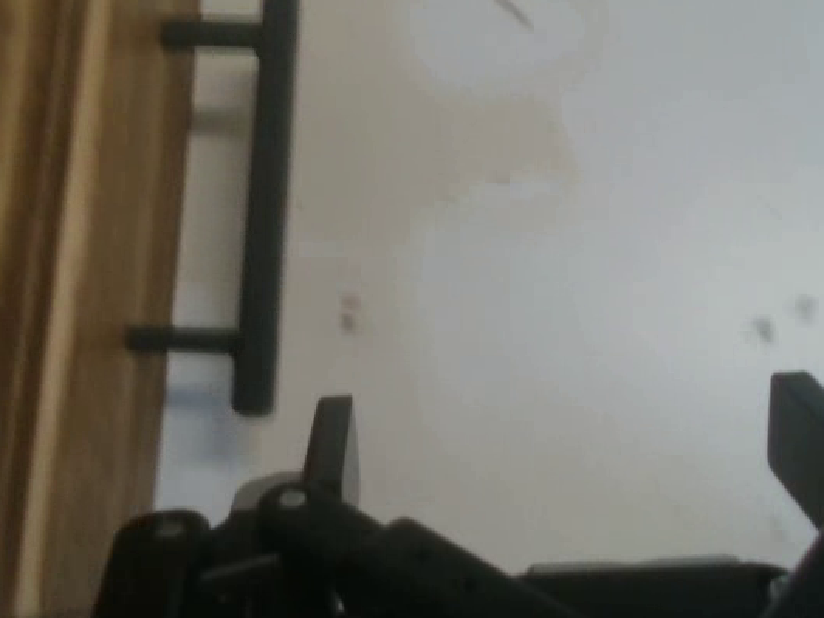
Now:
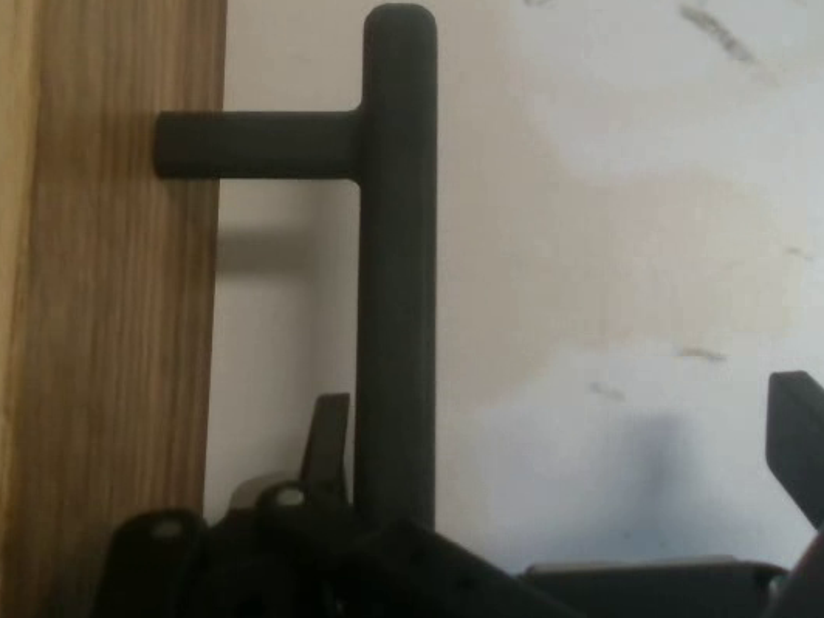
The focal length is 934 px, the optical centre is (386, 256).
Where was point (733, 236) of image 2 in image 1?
[513, 116]
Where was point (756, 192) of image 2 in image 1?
[527, 94]
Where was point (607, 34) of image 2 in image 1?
[452, 9]
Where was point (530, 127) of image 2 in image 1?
[407, 57]
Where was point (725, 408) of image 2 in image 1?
[504, 204]
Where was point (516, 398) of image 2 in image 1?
[392, 199]
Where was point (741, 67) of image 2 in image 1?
[523, 28]
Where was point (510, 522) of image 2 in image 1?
[385, 262]
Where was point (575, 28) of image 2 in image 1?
[434, 5]
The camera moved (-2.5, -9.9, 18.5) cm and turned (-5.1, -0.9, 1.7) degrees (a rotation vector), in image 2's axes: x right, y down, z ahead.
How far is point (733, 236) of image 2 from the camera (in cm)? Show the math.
Same point in image 1: (513, 116)
Lens distortion: small
With the camera's turn undone = (513, 116) rotated by (5.1, 0.9, -1.7) degrees = (525, 25)
Parallax in y = 25 − 236 = -211 px
Pixels from centre = 25 − 256 = -231 px
Depth = (focal length × move down − pixels from centre × move ahead) ÷ parallax = (934 × (-9.9) − (-231) × 18.5) ÷ (-211) = (-9246.6 − (-4273.5)) ÷ (-211) = -4973.1 ÷ (-211) = 23.6 cm
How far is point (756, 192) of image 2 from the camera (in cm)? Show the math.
Same point in image 1: (527, 94)
Lens distortion: small
With the camera's turn undone = (527, 94) rotated by (5.1, 0.9, -1.7) degrees = (539, 2)
Parallax in x = 539 − 756 = -217 px
Pixels from centre = 539 − 386 = 153 px
Depth = (focal length × move right − pixels from centre × move ahead) ÷ parallax = (934 × (-2.5) − 153 × 18.5) ÷ (-217) = (-2335 − 2830.5) ÷ (-217) = -5165.5 ÷ (-217) = 23.8 cm
